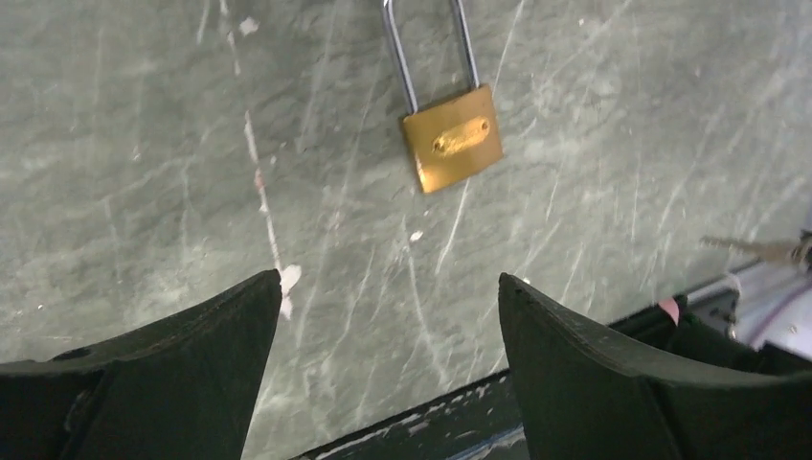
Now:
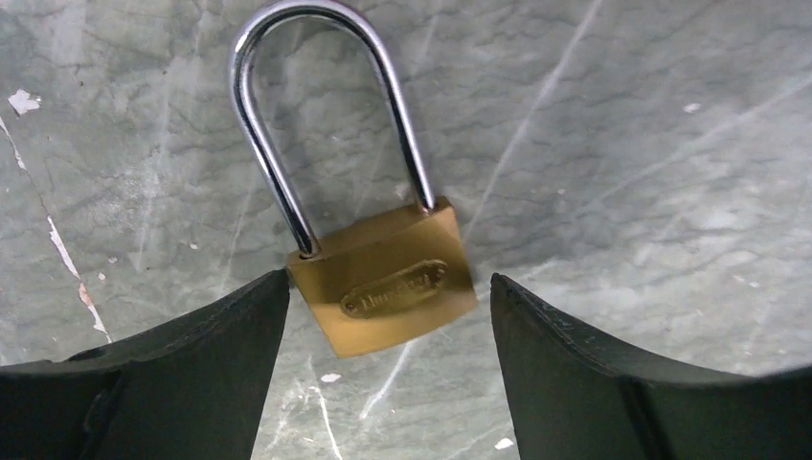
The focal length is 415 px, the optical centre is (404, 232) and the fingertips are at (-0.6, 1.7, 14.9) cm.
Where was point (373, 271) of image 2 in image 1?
[450, 122]
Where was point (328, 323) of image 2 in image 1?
[423, 162]
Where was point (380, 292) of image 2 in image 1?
[454, 136]
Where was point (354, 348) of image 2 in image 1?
[436, 184]
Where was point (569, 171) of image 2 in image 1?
[534, 61]
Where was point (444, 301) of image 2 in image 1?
[488, 147]
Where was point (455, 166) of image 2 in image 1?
[480, 61]
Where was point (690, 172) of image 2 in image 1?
[588, 59]
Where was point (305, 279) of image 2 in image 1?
[413, 127]
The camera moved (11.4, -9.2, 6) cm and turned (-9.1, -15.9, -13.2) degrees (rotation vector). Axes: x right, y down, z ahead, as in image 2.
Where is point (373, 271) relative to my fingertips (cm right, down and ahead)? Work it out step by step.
In image 1: (450, 122)
Lens distortion: small
Without the rotation = (450, 122) rotated by (9.1, 15.9, 13.2) degrees = (616, 65)
Disparity in x = 616 − 373 = 243 px
Pixels from centre = 616 − 404 = 212 px
Depth = (focal length × move right − pixels from centre × move ahead) / disparity = (415 × 11.4 − 212 × 6) / 243 = (4731 − 1272) / 243 = 3459 / 243 = 14.2 cm
Right of the camera = (x − centre x) × depth / focal length = (373 − 404) × 14.2 / 415 = -1.1 cm
Down from the camera = (y − centre y) × depth / focal length = (271 − 232) × 14.2 / 415 = 1.3 cm
From the fingertips = (right, down, depth) − fingertips = (-1.1, 1.3, 14.2) − (-0.6, 1.7, 14.9) = (-0.5, -0.4, -0.7) cm
Between the fingers? yes
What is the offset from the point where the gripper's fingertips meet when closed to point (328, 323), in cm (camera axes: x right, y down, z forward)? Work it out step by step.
In image 1: (423, 162)
Lens distortion: small
Without the rotation = (423, 162) rotated by (9.1, 15.9, 13.2) degrees = (571, 107)
Disparity in x = 571 − 328 = 243 px
Pixels from centre = 571 − 404 = 167 px
Depth = (focal length × move right − pixels from centre × move ahead) / disparity = (415 × 11.4 − 167 × 6) / 243 = (4731 − 1002) / 243 = 3729 / 243 = 15.3 cm
Right of the camera = (x − centre x) × depth / focal length = (328 − 404) × 15.3 / 415 = -2.8 cm
Down from the camera = (y − centre y) × depth / focal length = (323 − 232) × 15.3 / 415 = 3.4 cm
From the fingertips = (right, down, depth) − fingertips = (-2.8, 3.4, 15.3) − (-0.6, 1.7, 14.9) = (-2.2, 1.7, 0.4) cm
Between the fingers? maybe
